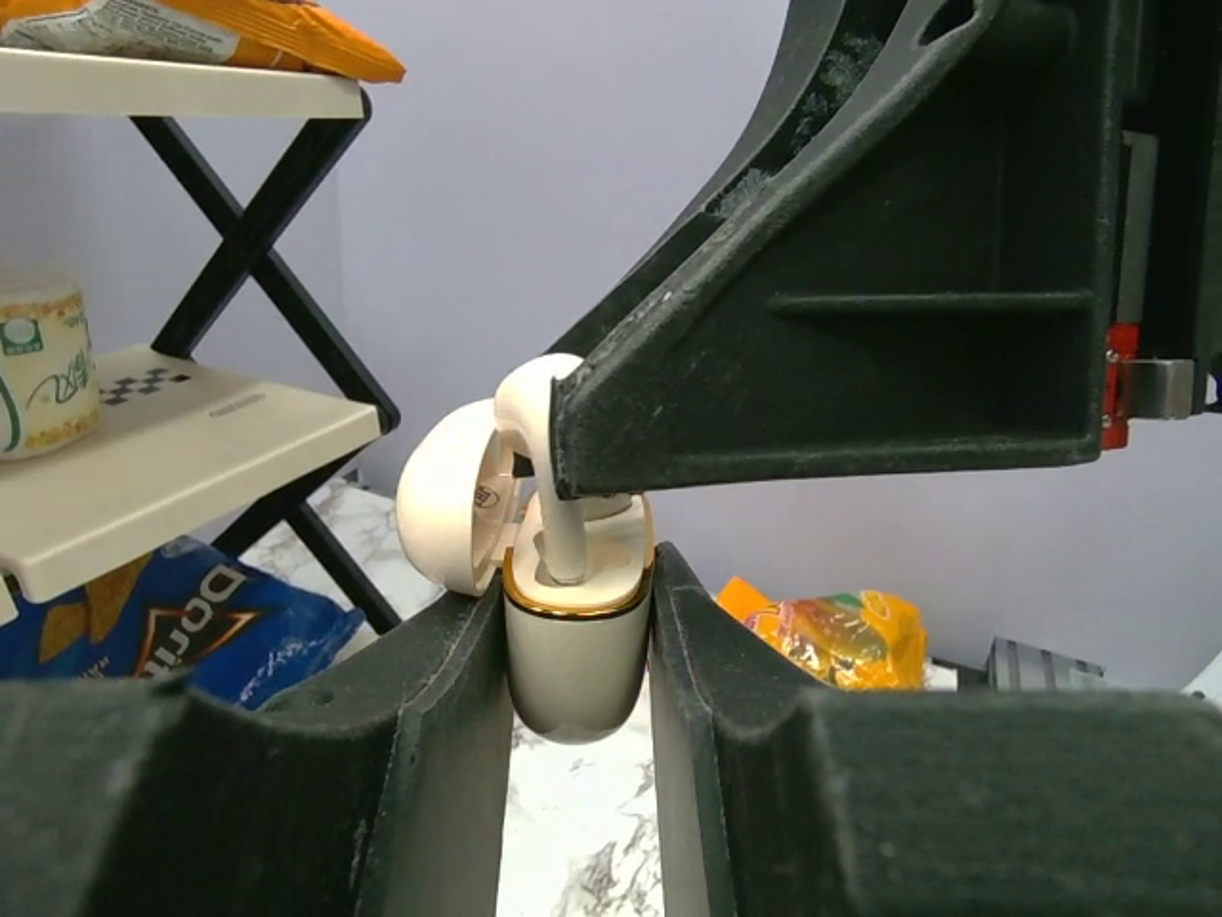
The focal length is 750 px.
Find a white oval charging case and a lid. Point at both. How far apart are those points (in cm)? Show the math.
White oval charging case: pixel (579, 635), depth: about 10.4 cm
Lid: pixel (455, 501), depth: about 10.4 cm
Gap across the image: about 2.5 cm
Depth gap = 10.4 - 10.4 = 0.0 cm
Straight-line distance = sqrt(gap across the image^2 + depth gap^2) = sqrt(2.5^2 + 0.0^2) = 2.5 cm
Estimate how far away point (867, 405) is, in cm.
10.5
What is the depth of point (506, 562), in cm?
11.3
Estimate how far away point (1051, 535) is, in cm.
64.5
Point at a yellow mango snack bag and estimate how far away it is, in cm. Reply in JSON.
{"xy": [239, 33], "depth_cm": 35.9}
